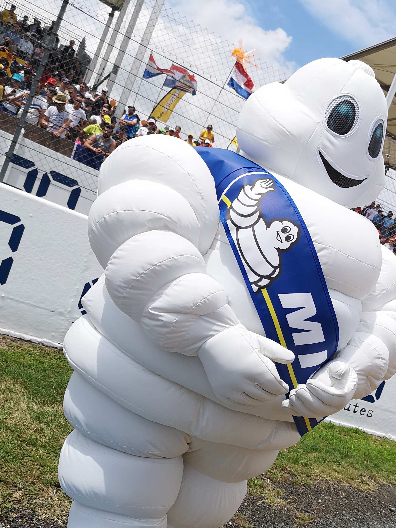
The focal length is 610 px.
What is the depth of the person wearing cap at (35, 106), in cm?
601.6
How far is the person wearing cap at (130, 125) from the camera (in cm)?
693.0
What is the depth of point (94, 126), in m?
6.92
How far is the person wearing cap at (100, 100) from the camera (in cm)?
726.6
